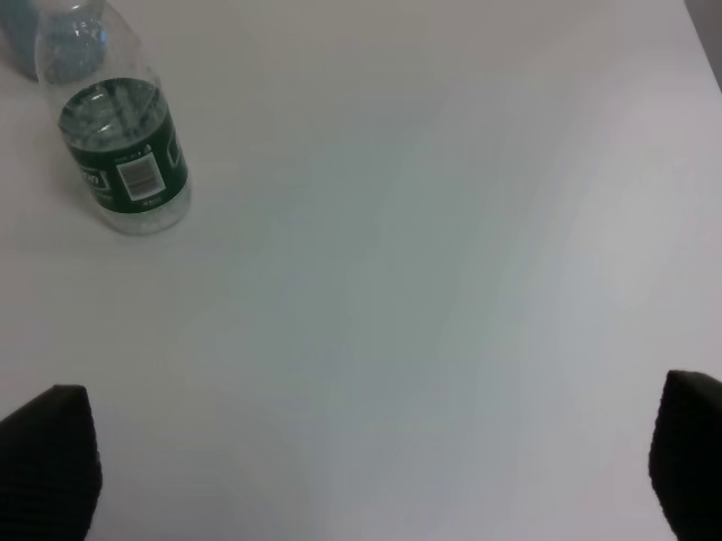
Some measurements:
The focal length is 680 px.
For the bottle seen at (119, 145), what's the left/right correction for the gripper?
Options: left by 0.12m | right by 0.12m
left by 0.12m
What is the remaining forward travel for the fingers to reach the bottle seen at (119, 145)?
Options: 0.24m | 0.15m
0.24m
